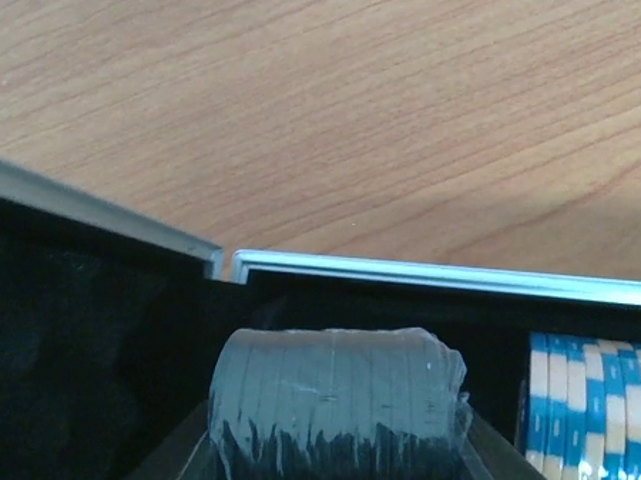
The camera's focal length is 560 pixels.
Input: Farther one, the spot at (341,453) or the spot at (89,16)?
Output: spot at (89,16)
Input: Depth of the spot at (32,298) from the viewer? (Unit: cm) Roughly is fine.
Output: 9
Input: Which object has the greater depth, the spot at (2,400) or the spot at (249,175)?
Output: spot at (249,175)
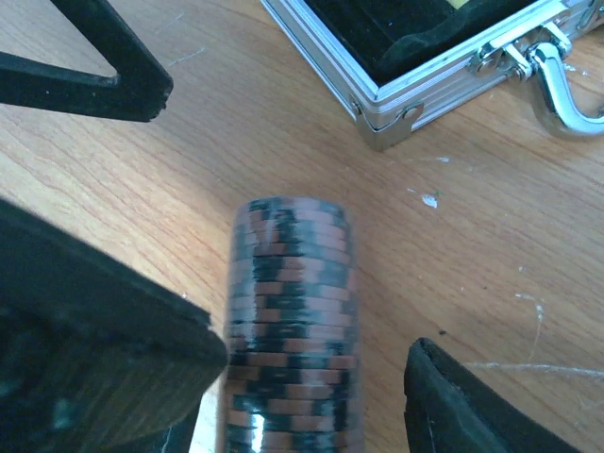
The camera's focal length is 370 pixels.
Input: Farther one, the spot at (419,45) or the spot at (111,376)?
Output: spot at (419,45)
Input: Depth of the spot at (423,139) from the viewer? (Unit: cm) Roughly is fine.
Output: 14
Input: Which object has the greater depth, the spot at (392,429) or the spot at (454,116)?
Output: spot at (454,116)
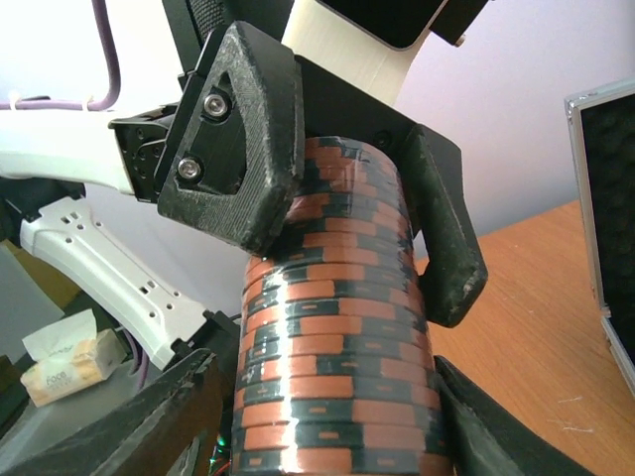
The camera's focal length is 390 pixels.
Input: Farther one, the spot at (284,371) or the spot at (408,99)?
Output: spot at (408,99)
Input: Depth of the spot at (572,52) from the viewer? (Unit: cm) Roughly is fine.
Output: 62
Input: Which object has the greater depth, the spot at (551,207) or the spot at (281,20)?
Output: spot at (551,207)
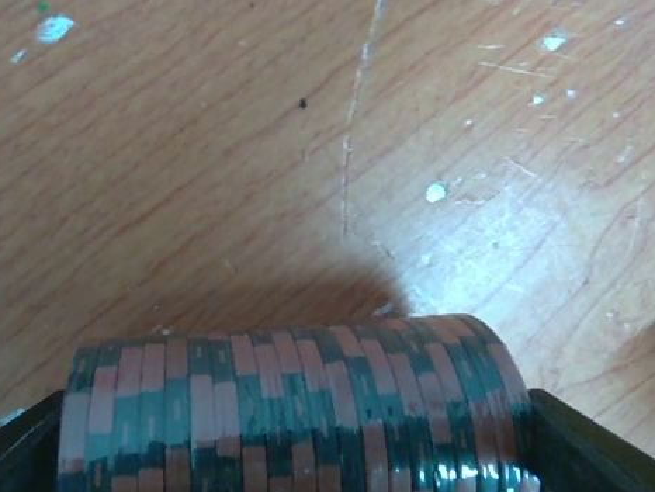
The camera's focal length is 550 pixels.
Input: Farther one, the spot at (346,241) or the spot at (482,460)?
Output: spot at (346,241)
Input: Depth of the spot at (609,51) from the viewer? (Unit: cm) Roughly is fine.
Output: 12
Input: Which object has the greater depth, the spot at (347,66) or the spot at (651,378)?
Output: spot at (651,378)
